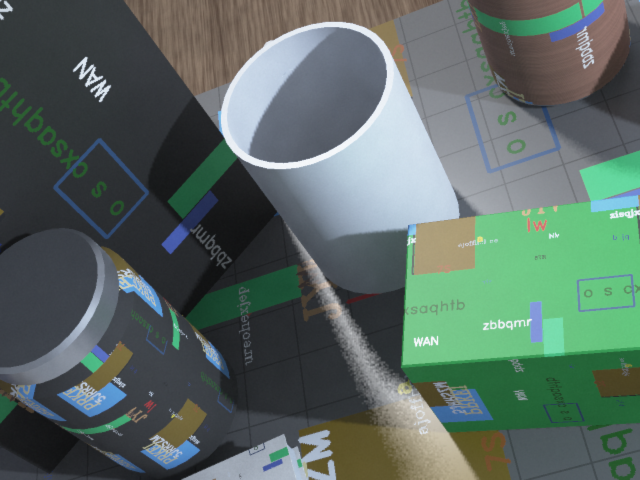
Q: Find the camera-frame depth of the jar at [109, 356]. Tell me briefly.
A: That's 38.9 centimeters.
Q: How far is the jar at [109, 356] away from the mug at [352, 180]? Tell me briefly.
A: Around 12.4 centimeters, point to point.
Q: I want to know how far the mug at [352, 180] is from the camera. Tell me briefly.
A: Roughly 41.2 centimeters.
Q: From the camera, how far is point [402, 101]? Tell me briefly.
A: Point [402, 101] sits about 41.6 centimeters away.
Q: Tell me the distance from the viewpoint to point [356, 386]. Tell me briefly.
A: 46.3 centimeters.
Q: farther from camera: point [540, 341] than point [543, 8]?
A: No
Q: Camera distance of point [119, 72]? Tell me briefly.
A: Looks like 42.4 centimeters.
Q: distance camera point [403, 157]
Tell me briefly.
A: Depth: 42.4 centimeters.
